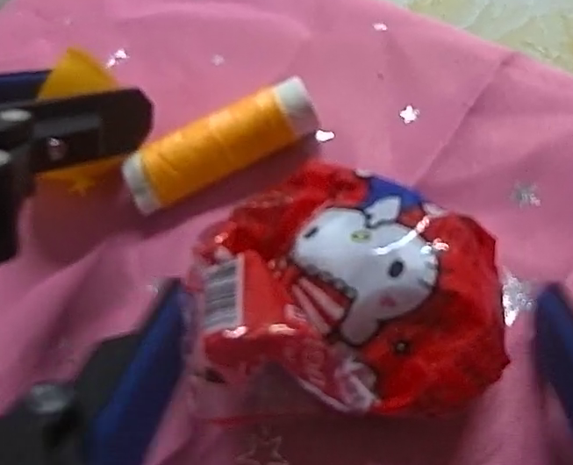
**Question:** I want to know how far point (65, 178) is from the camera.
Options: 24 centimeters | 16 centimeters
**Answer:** 16 centimeters

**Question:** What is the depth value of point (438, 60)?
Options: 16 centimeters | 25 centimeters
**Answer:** 16 centimeters

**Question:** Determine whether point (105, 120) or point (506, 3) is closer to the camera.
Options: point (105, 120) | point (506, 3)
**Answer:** point (105, 120)

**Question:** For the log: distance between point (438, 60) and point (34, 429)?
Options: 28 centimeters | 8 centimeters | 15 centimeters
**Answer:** 15 centimeters

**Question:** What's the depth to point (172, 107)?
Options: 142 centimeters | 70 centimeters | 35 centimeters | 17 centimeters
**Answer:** 17 centimeters

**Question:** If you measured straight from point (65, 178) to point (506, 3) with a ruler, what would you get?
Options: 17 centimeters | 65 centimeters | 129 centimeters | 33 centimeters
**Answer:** 129 centimeters

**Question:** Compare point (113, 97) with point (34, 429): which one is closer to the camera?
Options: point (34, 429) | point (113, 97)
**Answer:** point (34, 429)

